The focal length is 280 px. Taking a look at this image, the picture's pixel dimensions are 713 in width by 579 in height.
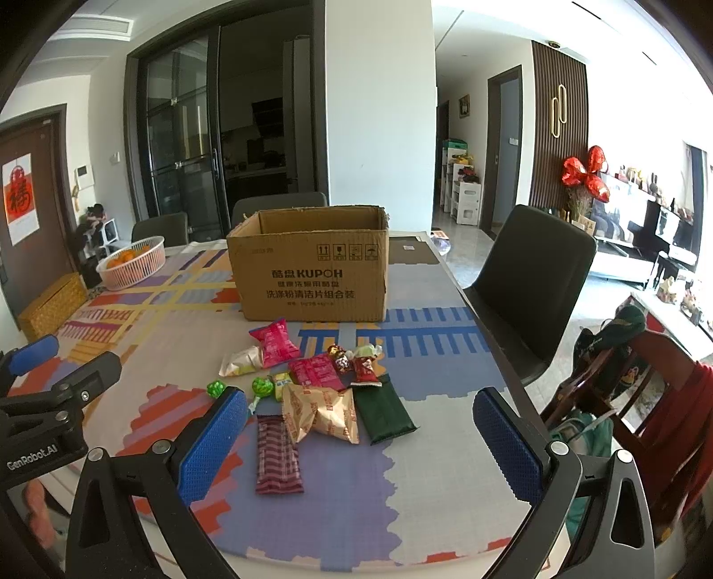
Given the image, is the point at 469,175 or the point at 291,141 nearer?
the point at 291,141

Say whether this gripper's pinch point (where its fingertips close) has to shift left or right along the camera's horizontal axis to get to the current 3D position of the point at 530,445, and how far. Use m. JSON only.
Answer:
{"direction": "right", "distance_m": 0.050}

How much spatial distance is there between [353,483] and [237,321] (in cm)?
32.8

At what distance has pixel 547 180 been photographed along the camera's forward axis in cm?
191.0

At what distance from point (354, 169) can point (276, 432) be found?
4.700ft

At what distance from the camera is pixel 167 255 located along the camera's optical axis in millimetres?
760

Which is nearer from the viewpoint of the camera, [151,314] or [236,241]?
[236,241]

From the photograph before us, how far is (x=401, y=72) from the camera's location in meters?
1.057

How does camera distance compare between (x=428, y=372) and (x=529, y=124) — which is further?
(x=529, y=124)

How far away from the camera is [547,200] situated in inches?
79.15

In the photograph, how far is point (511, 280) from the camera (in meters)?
0.753

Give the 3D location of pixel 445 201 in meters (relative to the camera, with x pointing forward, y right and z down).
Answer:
(3.856, 1.304, -1.615)

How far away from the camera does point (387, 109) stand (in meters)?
1.187

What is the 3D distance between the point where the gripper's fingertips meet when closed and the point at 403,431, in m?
0.159

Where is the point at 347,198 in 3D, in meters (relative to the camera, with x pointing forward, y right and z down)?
(1.474, -0.075, -0.612)

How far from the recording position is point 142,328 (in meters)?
0.414

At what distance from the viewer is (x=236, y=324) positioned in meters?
0.427

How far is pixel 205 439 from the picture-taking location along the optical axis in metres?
0.069

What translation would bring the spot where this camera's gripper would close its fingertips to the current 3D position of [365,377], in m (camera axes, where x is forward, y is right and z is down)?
(0.172, 0.004, 0.043)

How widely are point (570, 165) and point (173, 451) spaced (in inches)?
111.26

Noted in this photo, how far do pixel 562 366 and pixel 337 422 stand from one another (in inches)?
61.56

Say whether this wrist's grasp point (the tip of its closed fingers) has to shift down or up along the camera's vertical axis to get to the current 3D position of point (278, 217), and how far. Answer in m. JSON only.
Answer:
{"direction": "up", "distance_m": 0.202}

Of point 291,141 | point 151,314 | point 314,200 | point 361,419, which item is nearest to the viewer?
point 361,419

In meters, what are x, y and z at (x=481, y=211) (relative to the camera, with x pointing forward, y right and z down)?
(3.314, 1.629, -1.288)

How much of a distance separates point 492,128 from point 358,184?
8.573 feet

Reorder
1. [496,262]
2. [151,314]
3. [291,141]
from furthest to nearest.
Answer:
[291,141]
[496,262]
[151,314]

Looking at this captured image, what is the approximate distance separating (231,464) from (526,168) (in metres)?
2.855
